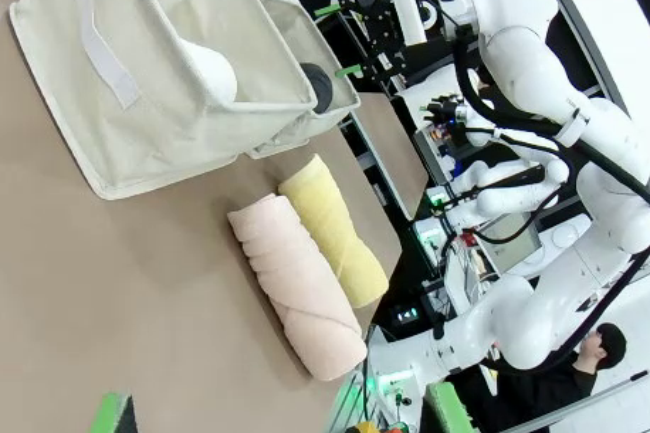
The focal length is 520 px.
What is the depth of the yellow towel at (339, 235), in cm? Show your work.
Real size: about 21.0 cm
Opposite edges: (299, 172), (378, 297)
Size in the image = sqrt((378 - 299)^2 + (297 - 172)^2) = 148 px
Depth = focal length * real size / size in the image = 520 * 21.0 / 148 = 73.8 cm
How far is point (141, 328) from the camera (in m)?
0.391
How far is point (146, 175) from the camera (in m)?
0.424
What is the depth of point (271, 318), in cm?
56.1
